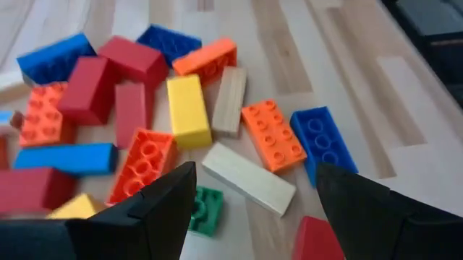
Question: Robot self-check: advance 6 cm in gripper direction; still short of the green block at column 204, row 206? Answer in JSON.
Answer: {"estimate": false}

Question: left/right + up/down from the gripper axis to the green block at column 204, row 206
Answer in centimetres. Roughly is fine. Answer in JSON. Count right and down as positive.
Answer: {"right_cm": -3, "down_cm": 5}

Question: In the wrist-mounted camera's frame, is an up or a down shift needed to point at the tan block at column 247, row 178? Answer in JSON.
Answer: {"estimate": "down"}

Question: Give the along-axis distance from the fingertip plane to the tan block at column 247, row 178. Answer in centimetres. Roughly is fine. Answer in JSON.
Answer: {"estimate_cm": 6}

